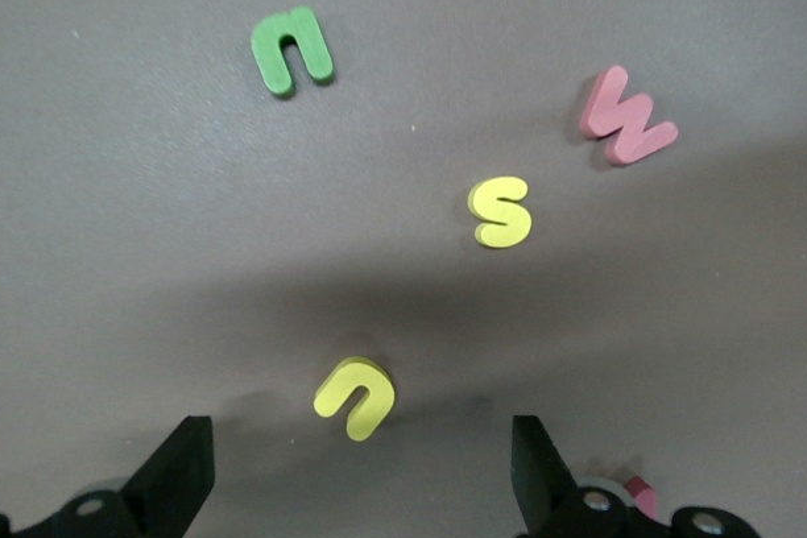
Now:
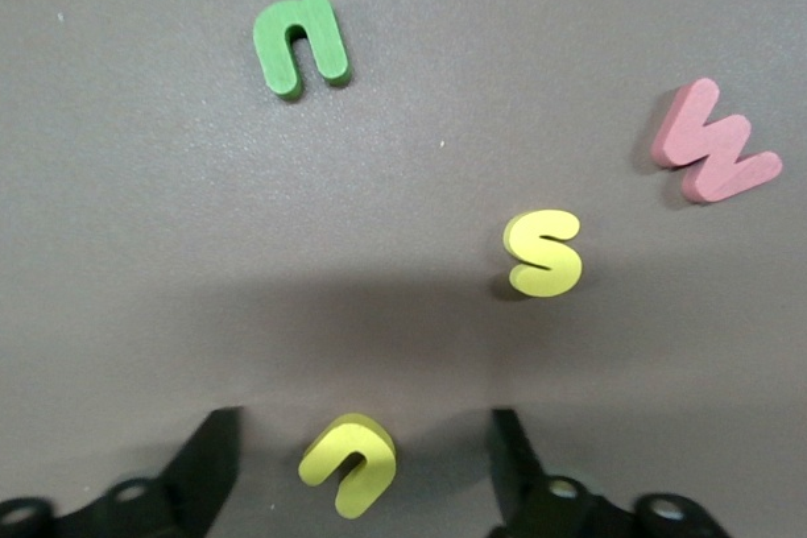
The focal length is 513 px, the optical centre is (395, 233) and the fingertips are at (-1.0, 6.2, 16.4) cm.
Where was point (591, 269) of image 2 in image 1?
[539, 222]
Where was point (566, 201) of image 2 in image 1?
[516, 169]
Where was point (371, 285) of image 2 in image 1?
[362, 249]
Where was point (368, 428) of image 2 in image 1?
[369, 365]
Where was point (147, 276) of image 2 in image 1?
[169, 255]
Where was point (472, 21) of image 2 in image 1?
[431, 26]
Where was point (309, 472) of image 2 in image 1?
[323, 406]
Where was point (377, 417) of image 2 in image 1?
[374, 357]
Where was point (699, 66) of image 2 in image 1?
[612, 56]
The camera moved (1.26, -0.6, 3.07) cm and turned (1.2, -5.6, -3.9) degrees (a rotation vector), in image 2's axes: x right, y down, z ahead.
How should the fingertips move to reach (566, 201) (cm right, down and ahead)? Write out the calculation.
In image 1: (516, 169)
Lens distortion: small, but there's too little parallax to triangulate reliably
Depth by eye ≈ 14.9 cm
Right of the camera = (x − centre x) × depth ÷ focal length = (566 − 395) × 14.9 ÷ 513 = 5.0 cm
Down from the camera = (y − centre y) × depth ÷ focal length = (201 − 233) × 14.9 ÷ 513 = -0.9 cm
From the fingertips = (right, down, depth) − fingertips = (5.0, -0.9, 14.9) − (-1.0, 6.2, 16.4) = (6.0, -7.1, -1.5) cm
Is that point where the fingertips would close? no
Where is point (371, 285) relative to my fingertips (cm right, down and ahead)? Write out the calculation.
In image 1: (362, 249)
Lens distortion: small
With the camera's turn undone = (362, 249) rotated by (-1.2, 5.6, 3.9) degrees = (411, 259)
Shift in x = 411 − 371 = 40 px
Pixels from centre = 411 − 395 = 16 px
Depth = (focal length × move right − pixels from centre × move ahead) ÷ shift = (513 × 1.26 − 16 × 3.07) ÷ 40 = (646.38 − 49.12) ÷ 40 = 597.26 ÷ 40 = 14.9 cm
Right of the camera = (x − centre x) × depth ÷ focal length = (371 − 395) × 14.9 ÷ 513 = -0.7 cm
Down from the camera = (y − centre y) × depth ÷ focal length = (285 − 233) × 14.9 ÷ 513 = 1.5 cm
From the fingertips = (right, down, depth) − fingertips = (-0.7, 1.5, 14.9) − (-1.0, 6.2, 16.4) = (0.3, -4.7, -1.5) cm
Is that point where the fingertips would close? no
